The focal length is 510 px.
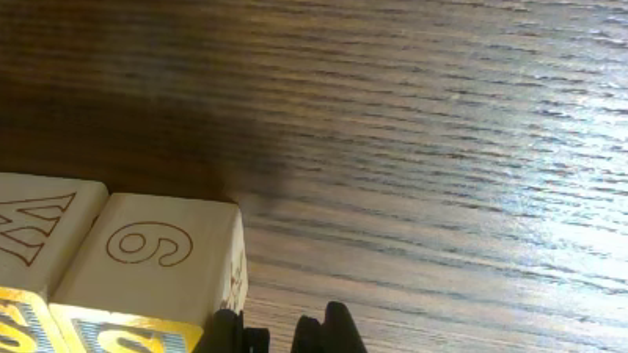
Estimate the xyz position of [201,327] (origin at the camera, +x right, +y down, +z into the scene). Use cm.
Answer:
(-1.9, 2.6, 8.7)

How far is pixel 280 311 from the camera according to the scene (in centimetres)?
13.4

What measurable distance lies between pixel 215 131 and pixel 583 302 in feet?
0.286

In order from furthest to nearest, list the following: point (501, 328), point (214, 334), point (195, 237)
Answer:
point (501, 328), point (195, 237), point (214, 334)

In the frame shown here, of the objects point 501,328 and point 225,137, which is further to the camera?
point 501,328

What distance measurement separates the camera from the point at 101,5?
8.2 cm

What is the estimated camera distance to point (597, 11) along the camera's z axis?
0.077 m

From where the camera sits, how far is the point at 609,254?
0.358 feet

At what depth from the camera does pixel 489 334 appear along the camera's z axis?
131 mm

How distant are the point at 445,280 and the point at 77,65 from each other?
0.090 m

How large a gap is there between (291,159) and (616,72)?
2.16 inches

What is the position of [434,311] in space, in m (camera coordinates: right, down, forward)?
(0.028, 0.032, 0.127)

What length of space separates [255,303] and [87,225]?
2.00 inches

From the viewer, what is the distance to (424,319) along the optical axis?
130 mm

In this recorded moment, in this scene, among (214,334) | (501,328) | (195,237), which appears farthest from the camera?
(501,328)

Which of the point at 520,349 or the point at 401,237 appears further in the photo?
the point at 520,349

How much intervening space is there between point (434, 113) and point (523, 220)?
31 mm

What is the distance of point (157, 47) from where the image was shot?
86mm

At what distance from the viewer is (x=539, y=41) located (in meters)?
0.081

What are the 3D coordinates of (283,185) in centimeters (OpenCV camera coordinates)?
(-0.7, 0.2, 10.5)

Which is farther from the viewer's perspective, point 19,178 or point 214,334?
point 19,178

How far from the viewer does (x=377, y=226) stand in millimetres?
110

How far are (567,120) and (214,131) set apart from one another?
0.202 feet
